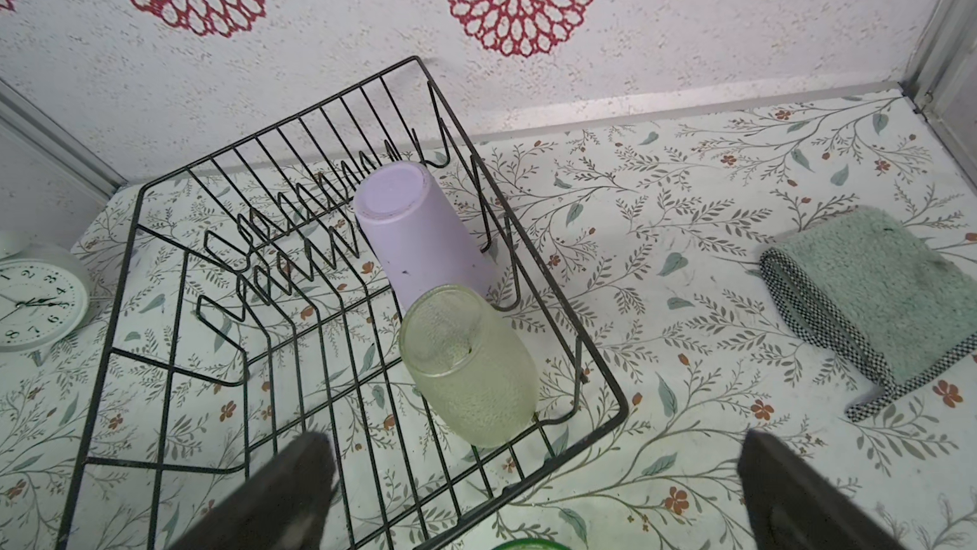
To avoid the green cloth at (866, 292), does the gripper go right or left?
Left

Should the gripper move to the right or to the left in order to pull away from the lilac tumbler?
Right

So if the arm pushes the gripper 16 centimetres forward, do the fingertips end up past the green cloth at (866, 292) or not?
No

